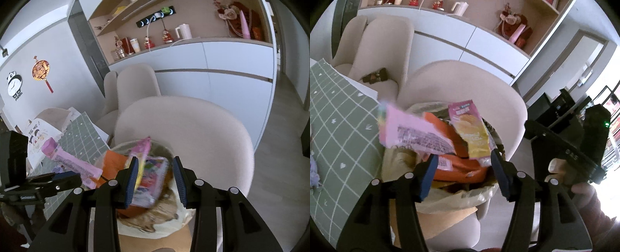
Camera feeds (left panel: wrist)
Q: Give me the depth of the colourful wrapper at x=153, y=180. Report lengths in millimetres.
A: The colourful wrapper at x=153, y=180 sits 194mm from the camera.
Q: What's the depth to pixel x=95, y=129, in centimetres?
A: Along the camera's viewing axis, pixel x=95, y=129 is 49cm out.
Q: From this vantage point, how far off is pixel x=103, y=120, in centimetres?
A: The distance between the lens and pixel x=103, y=120 is 132cm.
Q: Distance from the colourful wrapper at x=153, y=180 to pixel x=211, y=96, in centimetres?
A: From pixel x=211, y=96 to the colourful wrapper at x=153, y=180 it is 74cm.
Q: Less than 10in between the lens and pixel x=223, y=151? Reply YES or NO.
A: YES.
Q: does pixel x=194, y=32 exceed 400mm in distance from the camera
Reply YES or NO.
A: YES.
